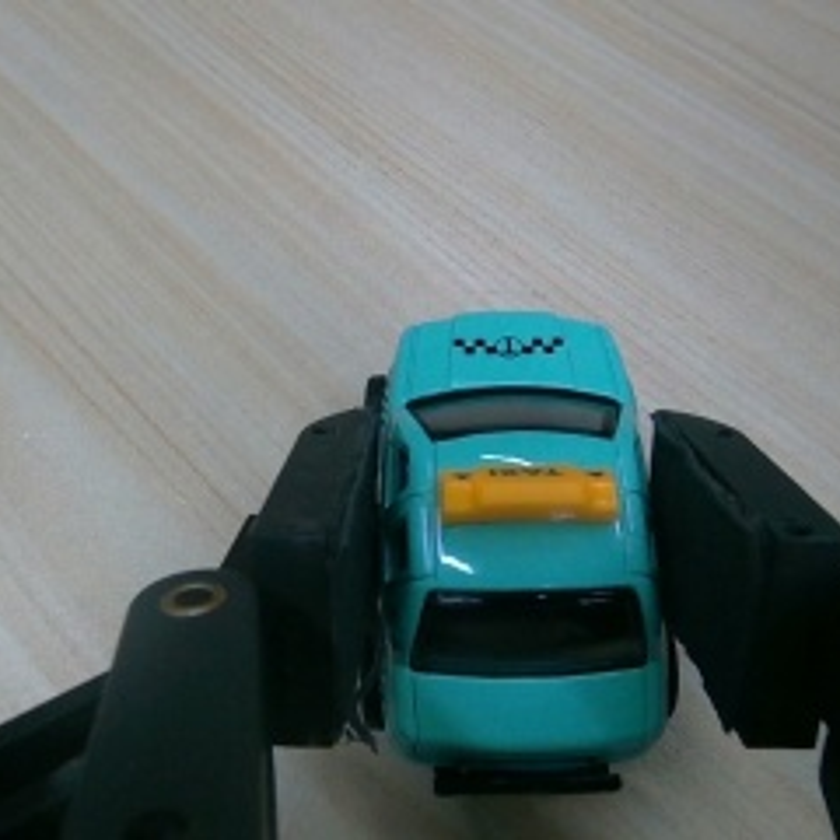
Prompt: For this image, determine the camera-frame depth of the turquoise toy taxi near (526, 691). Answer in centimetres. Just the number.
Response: 7.9

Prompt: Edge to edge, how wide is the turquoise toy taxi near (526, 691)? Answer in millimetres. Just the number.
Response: 29

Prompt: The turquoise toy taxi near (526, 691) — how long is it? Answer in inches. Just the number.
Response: 2.2

